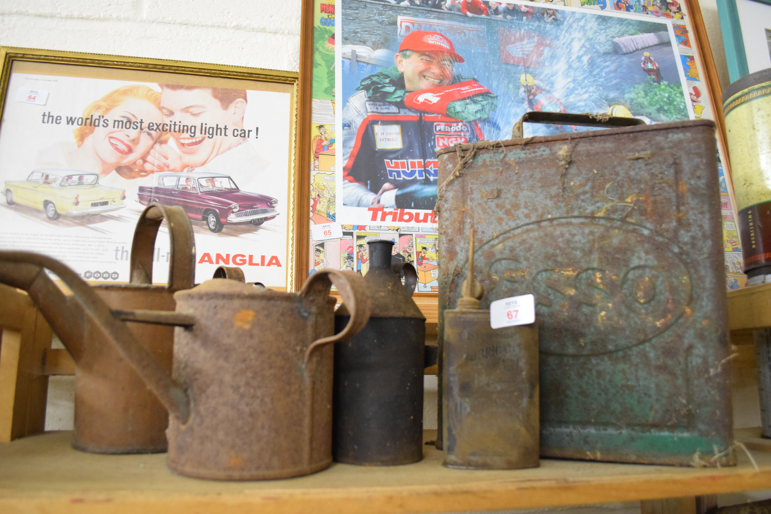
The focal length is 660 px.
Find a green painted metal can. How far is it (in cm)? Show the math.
Position in the image: (603, 282)
Endpoints: (541, 115), (689, 464)
Apparent size = √((689 - 541)² + (464 - 115)²) = 379 px
True size ≈ 32.7 cm
Distance from the camera = focal length × true size / apparent size = 660 × 32.7 / 379 = 56.9 cm
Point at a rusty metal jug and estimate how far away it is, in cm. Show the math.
Position in the image: (381, 372)
Endpoints: (372, 465), (391, 241)
Apparent size = √((391 - 372)² + (465 - 241)²) = 225 px
True size ≈ 19.3 cm
Distance from the camera = focal length × true size / apparent size = 660 × 19.3 / 225 = 56.6 cm
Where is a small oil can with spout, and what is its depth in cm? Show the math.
Position in the image: (489, 385)
Endpoints: (470, 230), (498, 468)
Apparent size = √((498 - 470)² + (468 - 230)²) = 240 px
True size ≈ 19.4 cm
Distance from the camera = focal length × true size / apparent size = 660 × 19.4 / 240 = 53.3 cm
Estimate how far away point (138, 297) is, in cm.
59.1
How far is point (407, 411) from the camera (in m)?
0.57
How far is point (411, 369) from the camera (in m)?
0.58
